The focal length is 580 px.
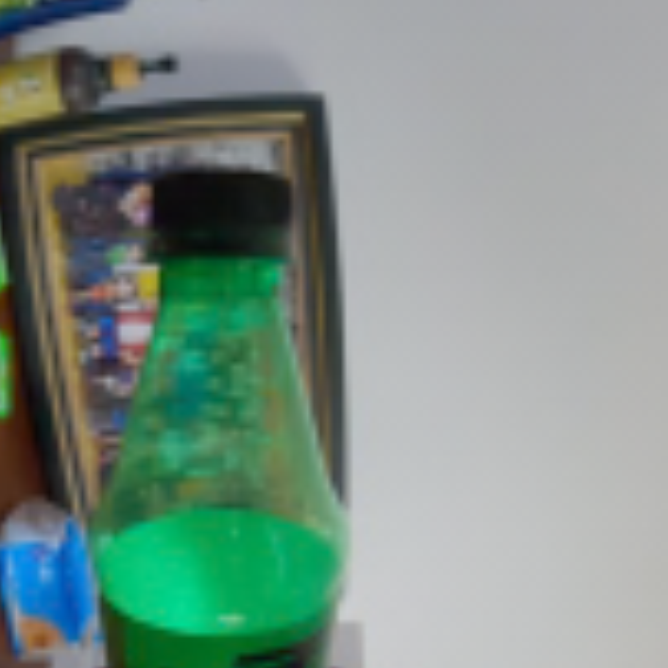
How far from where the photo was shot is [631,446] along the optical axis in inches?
31.34

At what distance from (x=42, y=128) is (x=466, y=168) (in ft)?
1.586

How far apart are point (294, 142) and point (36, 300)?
322mm

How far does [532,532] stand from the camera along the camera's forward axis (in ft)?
2.610

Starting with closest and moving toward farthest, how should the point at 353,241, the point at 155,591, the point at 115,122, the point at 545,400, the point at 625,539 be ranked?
the point at 155,591
the point at 115,122
the point at 353,241
the point at 545,400
the point at 625,539

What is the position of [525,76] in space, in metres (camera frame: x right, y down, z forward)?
(0.264, -0.347, 0.676)

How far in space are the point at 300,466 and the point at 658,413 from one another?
0.869 meters

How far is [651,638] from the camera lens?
0.894 meters

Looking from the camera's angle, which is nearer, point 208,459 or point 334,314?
point 208,459

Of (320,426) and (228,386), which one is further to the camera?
(320,426)

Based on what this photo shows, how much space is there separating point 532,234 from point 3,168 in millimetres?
623

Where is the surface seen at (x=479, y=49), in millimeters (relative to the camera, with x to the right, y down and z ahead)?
(201, -372, 662)

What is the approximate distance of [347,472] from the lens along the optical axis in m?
0.681

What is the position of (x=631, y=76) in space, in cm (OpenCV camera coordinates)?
(45.5, -39.9, 69.5)

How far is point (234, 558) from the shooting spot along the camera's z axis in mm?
90

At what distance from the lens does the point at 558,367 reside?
75.3 centimetres

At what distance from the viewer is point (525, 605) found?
0.823 meters

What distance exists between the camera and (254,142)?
1.977 feet

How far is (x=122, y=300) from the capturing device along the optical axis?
1.927 ft

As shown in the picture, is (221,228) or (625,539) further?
(625,539)

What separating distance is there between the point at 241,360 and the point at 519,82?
72.1 centimetres

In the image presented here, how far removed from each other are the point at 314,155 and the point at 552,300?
1.183ft

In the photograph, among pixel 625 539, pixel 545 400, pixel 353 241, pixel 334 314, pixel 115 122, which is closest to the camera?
pixel 115 122
